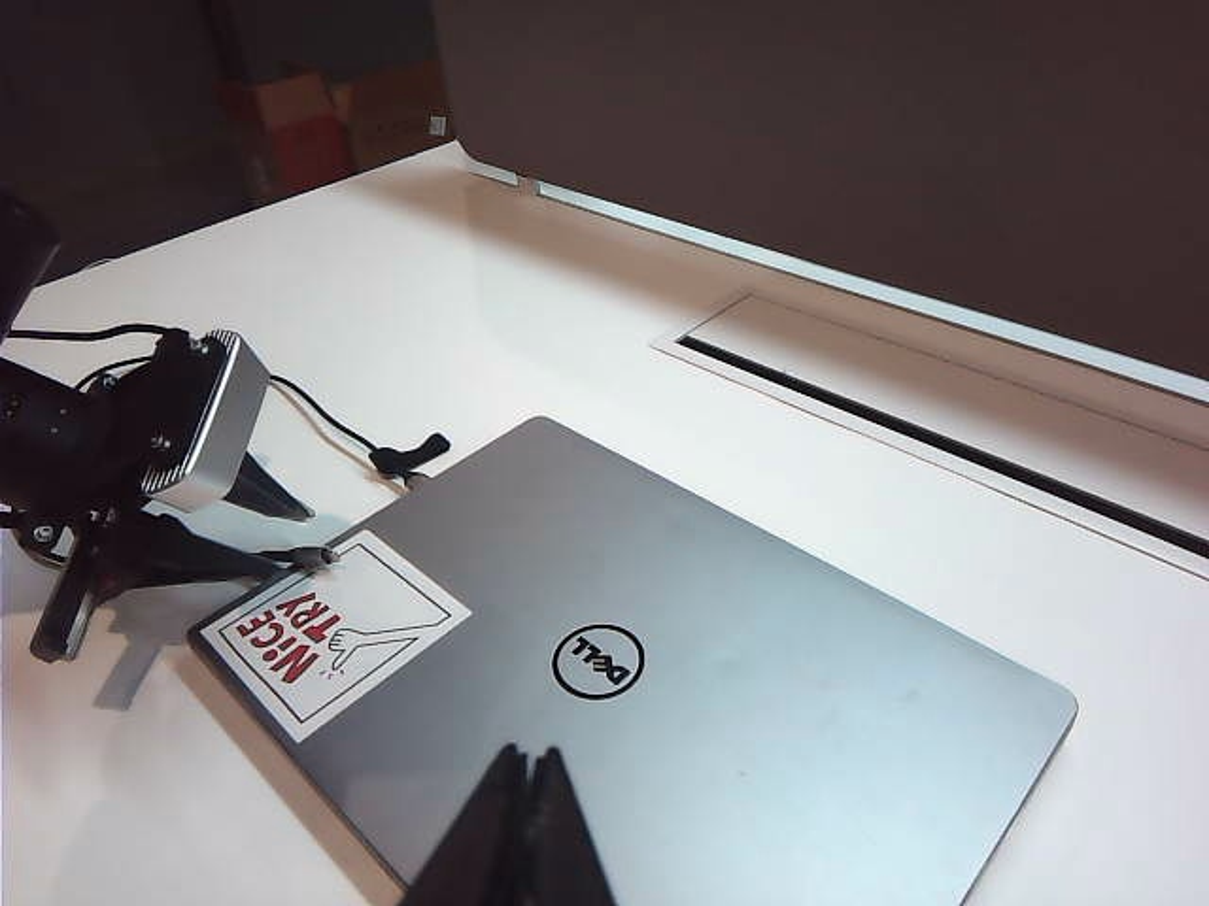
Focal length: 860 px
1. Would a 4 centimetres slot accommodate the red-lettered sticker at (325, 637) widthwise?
No.
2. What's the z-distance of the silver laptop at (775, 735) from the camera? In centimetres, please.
33.8 centimetres.
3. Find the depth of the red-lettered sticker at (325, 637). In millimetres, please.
392 millimetres.
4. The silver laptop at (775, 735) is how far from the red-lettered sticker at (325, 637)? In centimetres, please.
20.4 centimetres.
